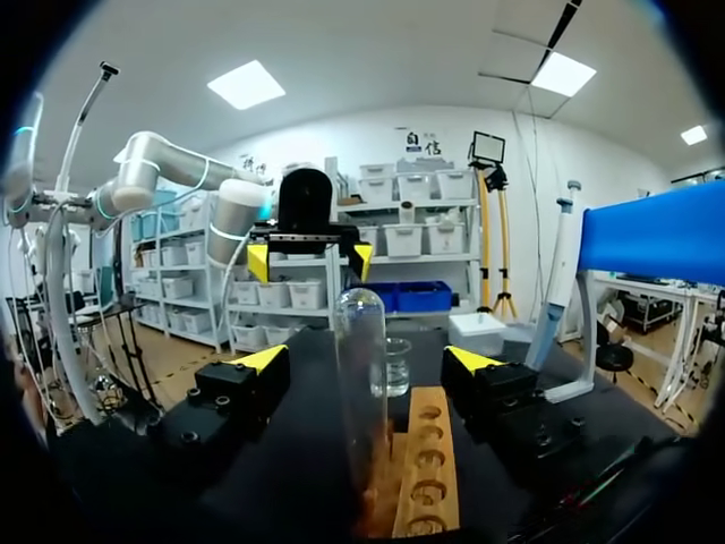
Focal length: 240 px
If I'm looking through this camera, how far away is the tube @ 359,339?
Answer: It's 0.12 meters away.
depth of the spot at 386,107 relative to the spot at 428,198, how much more
Answer: 0.49 meters.
Estimate how far from the lens the spot at 431,224 is.
Answer: The depth is 1.70 meters.
The spot at 510,214 vs the spot at 187,260: is the first one nearer the camera? Write 1 for yes and 0 for no.
Answer: 1
In the actual world, the tube @ 359,339 is how far from the spot at 428,198?
Answer: That's roughly 1.81 meters.
